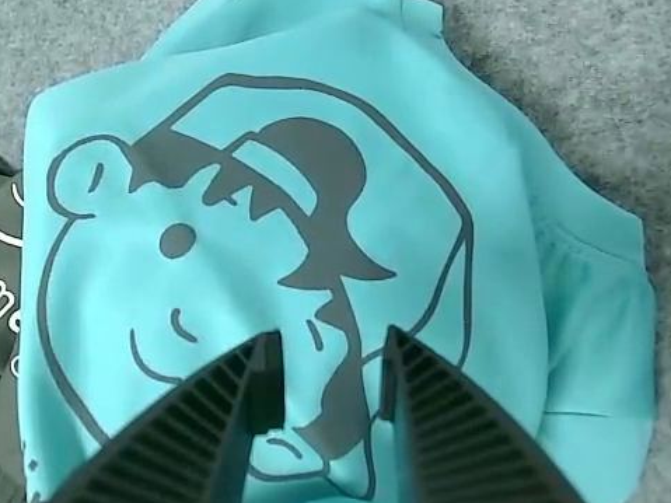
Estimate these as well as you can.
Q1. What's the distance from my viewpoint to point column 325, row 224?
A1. 183 mm

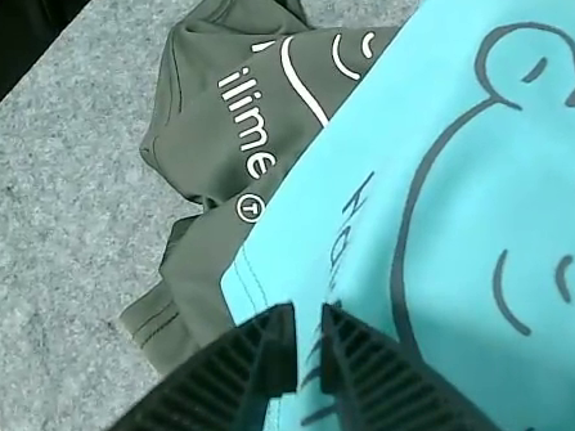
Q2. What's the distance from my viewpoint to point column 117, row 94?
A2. 332 mm

